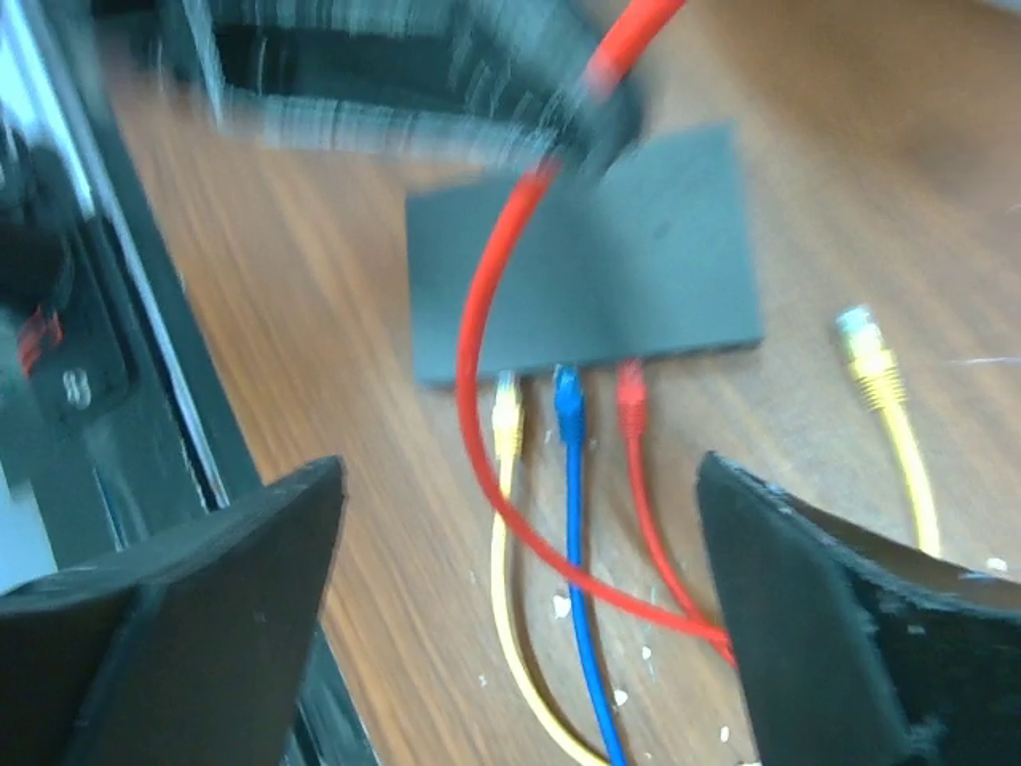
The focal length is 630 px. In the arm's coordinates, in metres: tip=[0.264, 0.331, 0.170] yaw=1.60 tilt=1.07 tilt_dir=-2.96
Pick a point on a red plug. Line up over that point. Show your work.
Red plug: pixel (632, 394)
Where the gripper would land: (609, 484)
Error right in the picture ≈ 0.013 m
Error up in the picture ≈ 0.039 m
Picture right, in the arm's axes = (cos(yaw), sin(yaw)) = (cos(1.60), sin(1.60)) = (-0.029, 1.000)
Picture up, in the arm's axes = (-sin(yaw), cos(yaw)) = (-1.000, -0.029)
Move = error right * picture right + error up * picture up = 0.013 * (-0.029, 1.000) + 0.039 * (-1.000, -0.029) = (-0.039, 0.012) m
Goal = tip + move = (0.264, 0.331) + (-0.039, 0.012) = (0.225, 0.343) m
Distance to move = sqrt((-0.039)^2 + 0.012^2) = 0.041 m
Lined up to begin with (within 0.02 m)? 0.041 >= 0.02, so no
